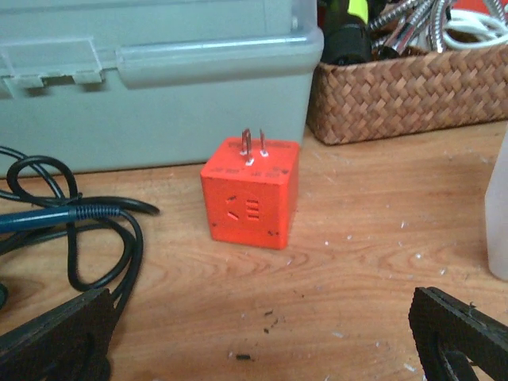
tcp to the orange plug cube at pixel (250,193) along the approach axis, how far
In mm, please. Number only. 110
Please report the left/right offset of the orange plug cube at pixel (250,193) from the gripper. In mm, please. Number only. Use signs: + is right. -8
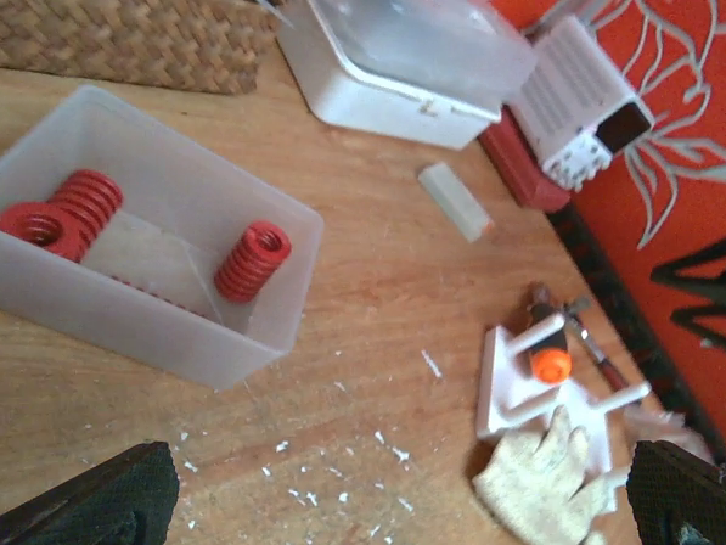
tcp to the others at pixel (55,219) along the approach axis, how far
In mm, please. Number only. 135
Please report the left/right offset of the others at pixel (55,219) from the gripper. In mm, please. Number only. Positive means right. -158
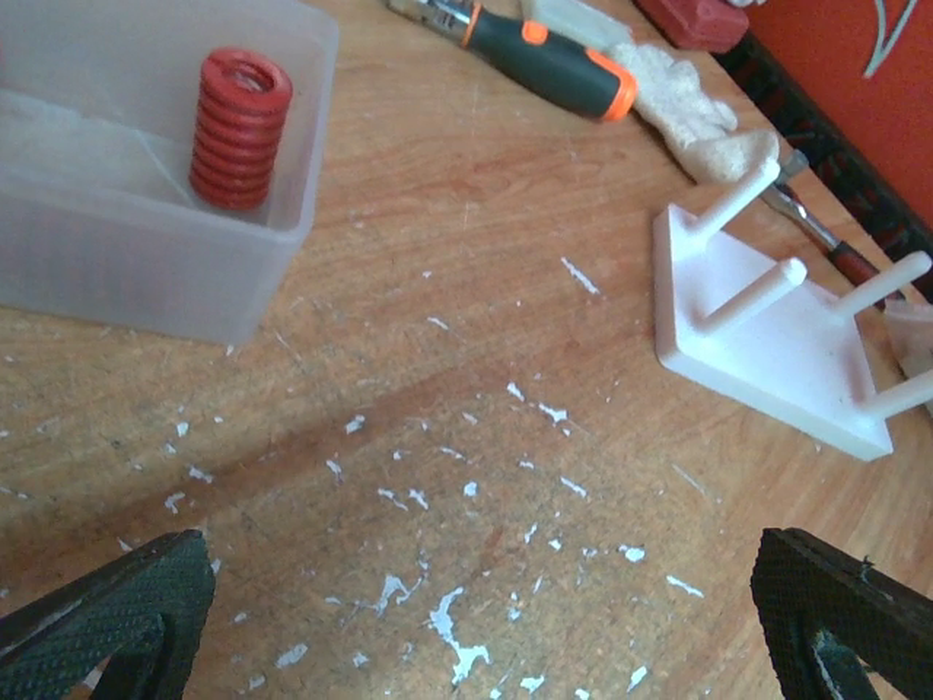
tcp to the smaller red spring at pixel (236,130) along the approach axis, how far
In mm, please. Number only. 137
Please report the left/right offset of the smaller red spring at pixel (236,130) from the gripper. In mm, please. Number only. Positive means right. -85
